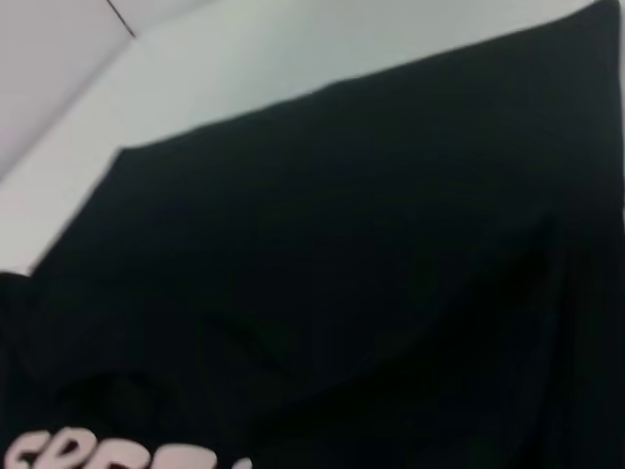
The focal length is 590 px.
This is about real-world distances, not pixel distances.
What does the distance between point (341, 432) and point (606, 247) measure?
15.5 centimetres

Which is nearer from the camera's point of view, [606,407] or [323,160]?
[606,407]

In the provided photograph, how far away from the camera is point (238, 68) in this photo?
2.390ft

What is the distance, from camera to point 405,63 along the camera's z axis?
52.4cm

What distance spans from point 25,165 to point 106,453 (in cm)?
63.4

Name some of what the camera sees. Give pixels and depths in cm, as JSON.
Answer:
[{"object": "lettering", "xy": [58, 450], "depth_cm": 37.0}, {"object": "shirt", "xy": [342, 244], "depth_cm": 38.4}]

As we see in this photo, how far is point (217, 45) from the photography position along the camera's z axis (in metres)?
0.836

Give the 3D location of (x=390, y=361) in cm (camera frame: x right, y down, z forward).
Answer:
(3.6, 6.2, 29.7)

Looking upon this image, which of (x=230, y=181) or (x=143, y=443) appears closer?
(x=143, y=443)

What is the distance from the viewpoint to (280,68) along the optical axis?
664mm

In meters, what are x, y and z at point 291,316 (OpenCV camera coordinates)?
(-0.016, 0.048, 0.359)

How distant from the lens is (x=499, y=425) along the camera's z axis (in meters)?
0.248

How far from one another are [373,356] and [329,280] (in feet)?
0.238

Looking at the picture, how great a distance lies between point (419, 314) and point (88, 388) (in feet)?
0.775

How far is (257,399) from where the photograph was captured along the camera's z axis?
32.2 cm

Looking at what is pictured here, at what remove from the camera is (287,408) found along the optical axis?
0.307 m

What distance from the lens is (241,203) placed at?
1.596 feet

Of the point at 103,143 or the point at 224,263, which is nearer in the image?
the point at 224,263
